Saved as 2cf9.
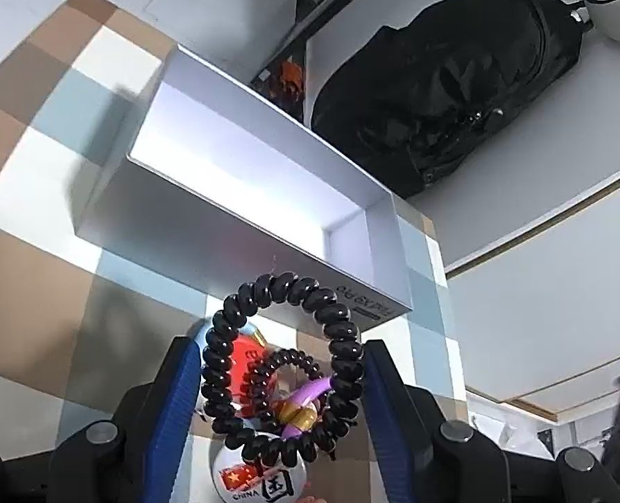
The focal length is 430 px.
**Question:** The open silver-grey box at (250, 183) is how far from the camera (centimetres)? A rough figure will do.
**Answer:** 28

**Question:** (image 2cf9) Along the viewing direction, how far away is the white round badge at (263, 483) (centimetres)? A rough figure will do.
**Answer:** 18

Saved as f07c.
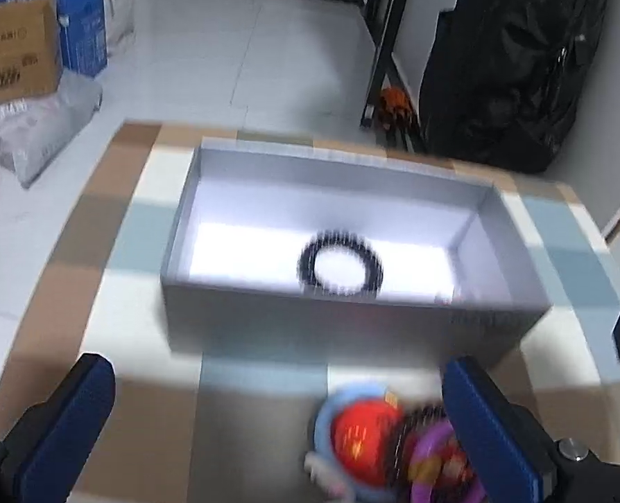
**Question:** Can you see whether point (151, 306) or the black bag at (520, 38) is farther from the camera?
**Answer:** black bag at (520, 38)

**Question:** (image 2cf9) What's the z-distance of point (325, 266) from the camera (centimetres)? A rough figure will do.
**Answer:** 20

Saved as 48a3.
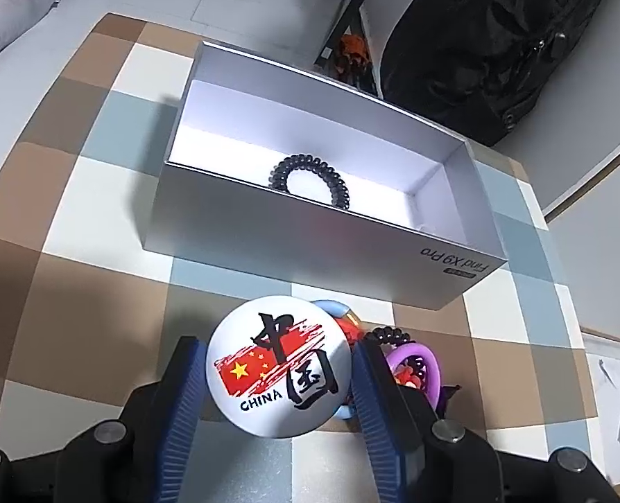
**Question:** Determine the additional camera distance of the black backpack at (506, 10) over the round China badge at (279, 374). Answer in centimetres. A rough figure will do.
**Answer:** 31

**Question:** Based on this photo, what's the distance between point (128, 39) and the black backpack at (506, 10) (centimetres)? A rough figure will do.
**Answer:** 43

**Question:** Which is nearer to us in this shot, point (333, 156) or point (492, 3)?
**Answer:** point (333, 156)

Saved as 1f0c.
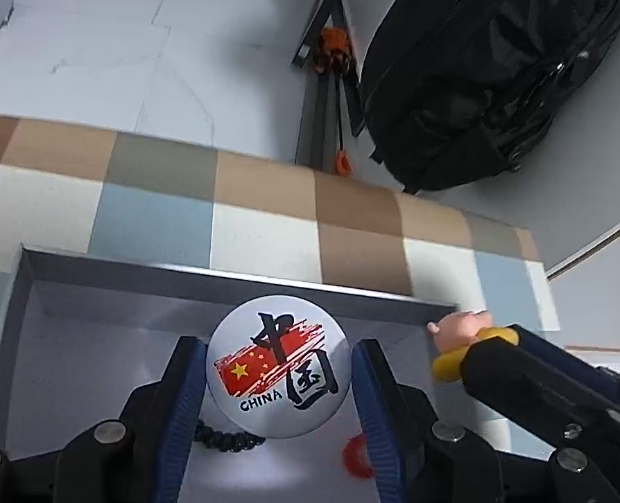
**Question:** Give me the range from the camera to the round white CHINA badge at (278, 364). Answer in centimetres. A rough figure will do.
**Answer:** 11

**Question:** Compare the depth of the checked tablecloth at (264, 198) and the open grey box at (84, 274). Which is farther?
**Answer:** checked tablecloth

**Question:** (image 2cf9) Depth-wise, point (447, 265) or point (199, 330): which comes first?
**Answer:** point (199, 330)

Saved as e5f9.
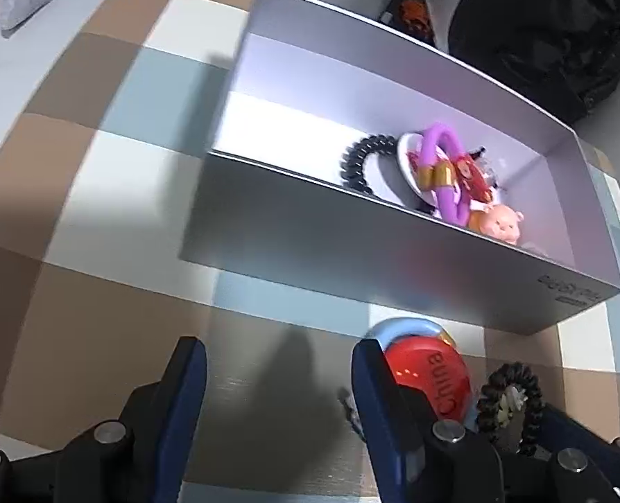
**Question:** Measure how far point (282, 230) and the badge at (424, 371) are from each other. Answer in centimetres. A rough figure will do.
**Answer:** 8

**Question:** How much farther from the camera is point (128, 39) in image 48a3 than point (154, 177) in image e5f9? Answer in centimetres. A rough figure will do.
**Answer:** 11

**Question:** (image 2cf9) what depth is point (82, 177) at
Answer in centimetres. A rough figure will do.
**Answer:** 19

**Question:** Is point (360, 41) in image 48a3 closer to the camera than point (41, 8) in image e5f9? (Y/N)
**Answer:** N.

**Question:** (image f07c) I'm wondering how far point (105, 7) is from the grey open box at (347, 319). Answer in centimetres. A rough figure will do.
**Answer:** 137

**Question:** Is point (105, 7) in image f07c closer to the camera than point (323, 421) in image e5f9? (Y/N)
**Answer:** N.

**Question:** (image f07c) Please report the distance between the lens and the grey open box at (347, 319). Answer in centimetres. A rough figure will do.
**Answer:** 18

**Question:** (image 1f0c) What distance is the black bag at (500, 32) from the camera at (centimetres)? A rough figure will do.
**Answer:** 34

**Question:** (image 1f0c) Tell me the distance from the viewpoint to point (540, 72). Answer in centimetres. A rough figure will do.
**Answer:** 35

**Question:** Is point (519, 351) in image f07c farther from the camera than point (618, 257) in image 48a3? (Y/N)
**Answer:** N.

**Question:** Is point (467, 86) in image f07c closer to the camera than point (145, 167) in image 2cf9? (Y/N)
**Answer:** N.

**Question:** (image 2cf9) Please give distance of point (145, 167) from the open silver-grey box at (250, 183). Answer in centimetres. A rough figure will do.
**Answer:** 14

